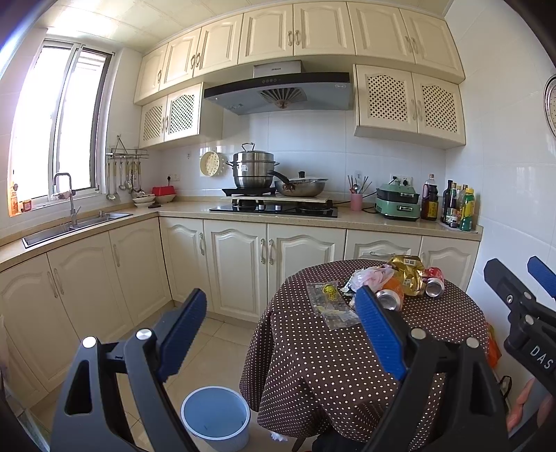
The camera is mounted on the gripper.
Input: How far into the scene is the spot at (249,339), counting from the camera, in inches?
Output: That's 49.2 in.
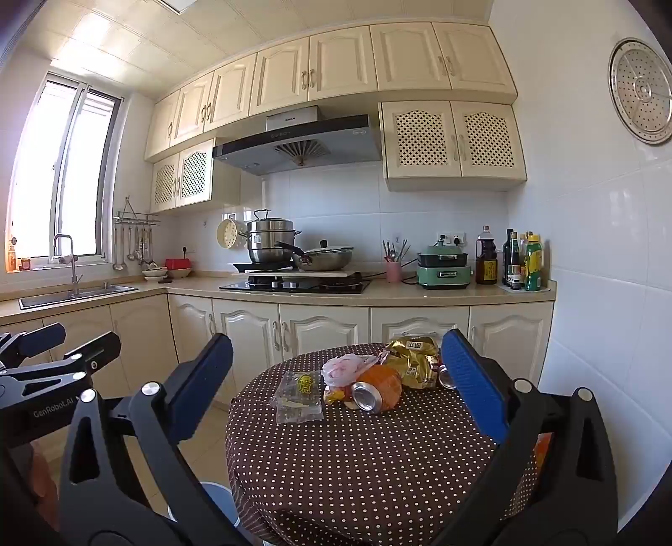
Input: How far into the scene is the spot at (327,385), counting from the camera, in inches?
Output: That's 16.1 in.
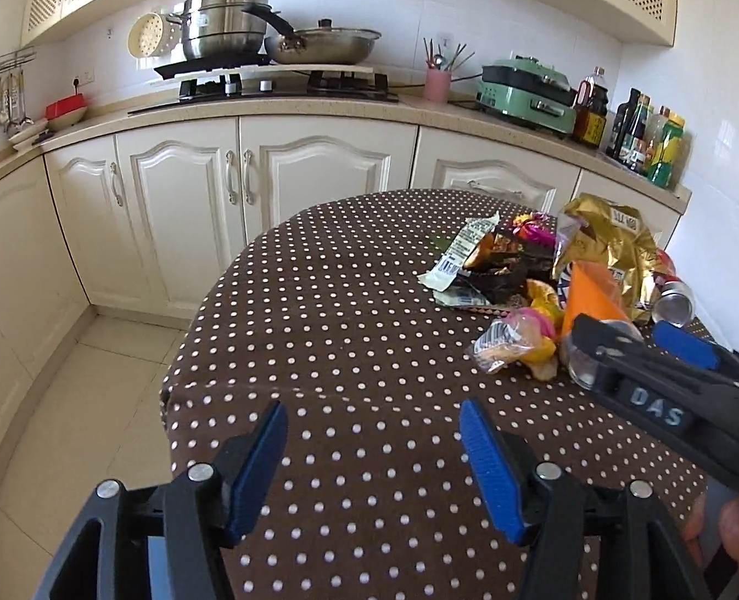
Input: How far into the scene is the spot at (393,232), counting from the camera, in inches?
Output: That's 13.0 in.
